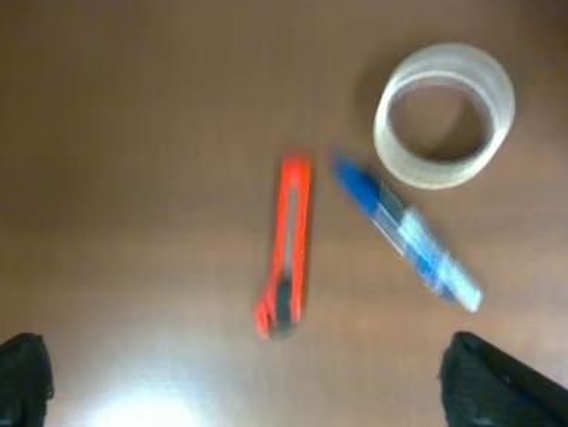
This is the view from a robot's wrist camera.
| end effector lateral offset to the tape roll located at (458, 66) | Right by 16 cm. |
